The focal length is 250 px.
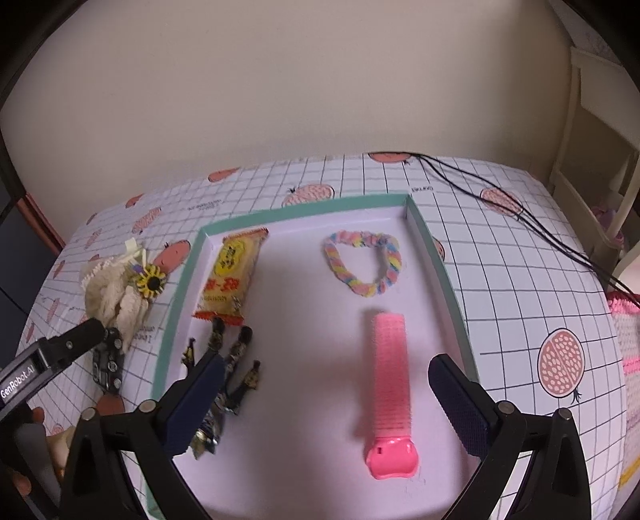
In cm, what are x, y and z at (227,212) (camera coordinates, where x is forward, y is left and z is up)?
(31.3, 13.3, 9.7)

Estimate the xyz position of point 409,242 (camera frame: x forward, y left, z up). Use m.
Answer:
(0.225, -0.082, 0.038)

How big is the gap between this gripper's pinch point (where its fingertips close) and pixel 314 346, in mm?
54

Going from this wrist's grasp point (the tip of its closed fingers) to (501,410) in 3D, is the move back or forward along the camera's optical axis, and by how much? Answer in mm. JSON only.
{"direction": "back", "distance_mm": 72}

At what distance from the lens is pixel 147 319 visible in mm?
226

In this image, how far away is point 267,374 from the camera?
6.80 inches

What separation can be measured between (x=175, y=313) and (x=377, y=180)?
0.930 ft

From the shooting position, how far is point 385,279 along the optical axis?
0.190 m

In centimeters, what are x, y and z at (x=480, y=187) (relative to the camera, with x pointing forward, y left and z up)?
(26.7, -21.3, 12.9)

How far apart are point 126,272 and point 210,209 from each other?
15.5 cm

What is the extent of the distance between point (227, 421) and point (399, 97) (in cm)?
46.9

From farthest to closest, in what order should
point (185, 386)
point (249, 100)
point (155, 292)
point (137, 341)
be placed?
point (249, 100), point (155, 292), point (137, 341), point (185, 386)

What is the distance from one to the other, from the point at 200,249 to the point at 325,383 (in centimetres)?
19.1

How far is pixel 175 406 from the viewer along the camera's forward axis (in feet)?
0.200

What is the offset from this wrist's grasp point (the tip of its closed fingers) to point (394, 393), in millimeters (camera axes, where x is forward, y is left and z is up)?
(1, -40, -29)

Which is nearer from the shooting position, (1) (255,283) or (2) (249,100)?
(1) (255,283)

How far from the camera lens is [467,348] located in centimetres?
13.4

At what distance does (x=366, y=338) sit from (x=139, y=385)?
0.225 meters

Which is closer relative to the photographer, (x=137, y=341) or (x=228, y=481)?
(x=228, y=481)

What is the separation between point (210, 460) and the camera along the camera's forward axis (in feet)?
0.445

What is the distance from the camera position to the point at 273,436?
145 millimetres

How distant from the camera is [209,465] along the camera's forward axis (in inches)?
5.22

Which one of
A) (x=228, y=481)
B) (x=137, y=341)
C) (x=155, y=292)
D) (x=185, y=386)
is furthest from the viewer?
(x=155, y=292)

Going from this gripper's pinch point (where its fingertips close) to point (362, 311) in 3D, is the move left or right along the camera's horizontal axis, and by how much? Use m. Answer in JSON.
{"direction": "right", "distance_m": 0.029}

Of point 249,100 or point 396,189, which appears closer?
point 396,189

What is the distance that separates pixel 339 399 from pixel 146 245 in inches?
14.24

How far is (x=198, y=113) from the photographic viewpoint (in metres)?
0.342
